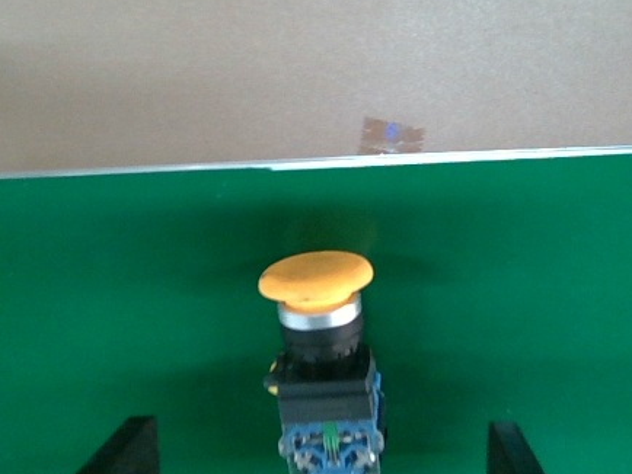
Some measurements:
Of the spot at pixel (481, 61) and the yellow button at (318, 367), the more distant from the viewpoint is the spot at pixel (481, 61).
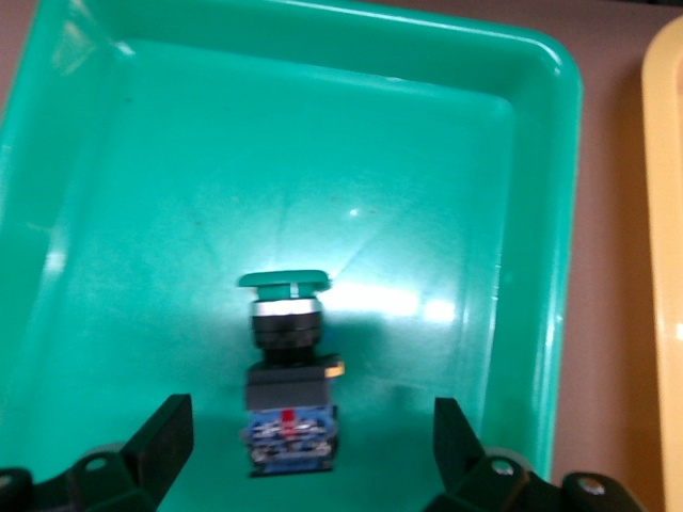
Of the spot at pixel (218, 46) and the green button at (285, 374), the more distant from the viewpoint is the spot at pixel (218, 46).
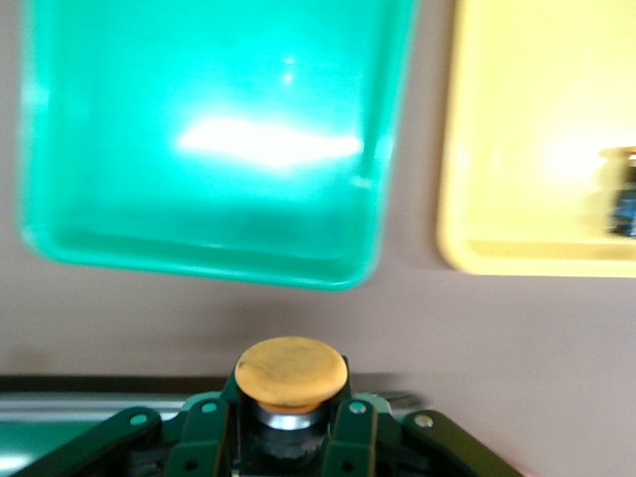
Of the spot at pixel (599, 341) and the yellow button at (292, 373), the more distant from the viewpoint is the spot at pixel (599, 341).
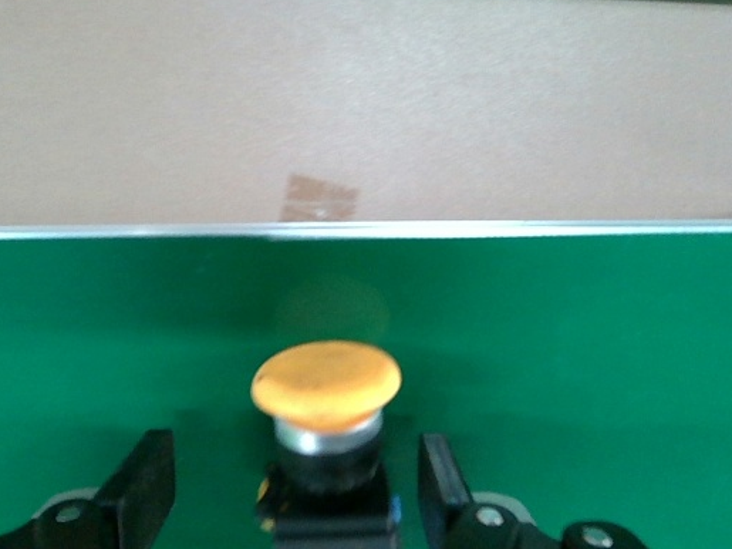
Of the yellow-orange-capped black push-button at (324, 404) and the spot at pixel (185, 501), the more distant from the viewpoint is the spot at pixel (185, 501).
